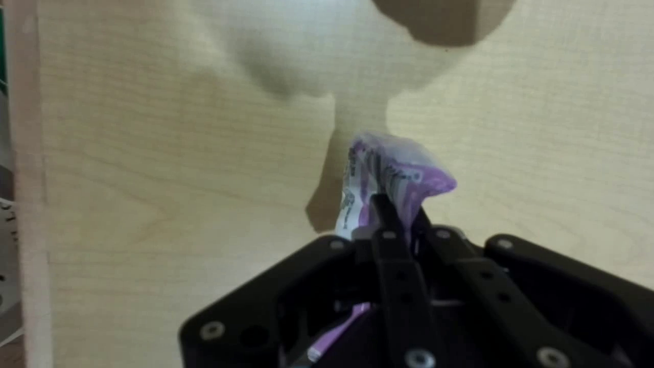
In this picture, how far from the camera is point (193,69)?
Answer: The depth is 22.0 cm.
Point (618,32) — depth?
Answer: It's 24.1 cm away.
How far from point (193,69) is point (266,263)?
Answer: 12.8 cm or so.
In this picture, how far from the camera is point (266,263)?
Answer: 24.5 cm, roughly.
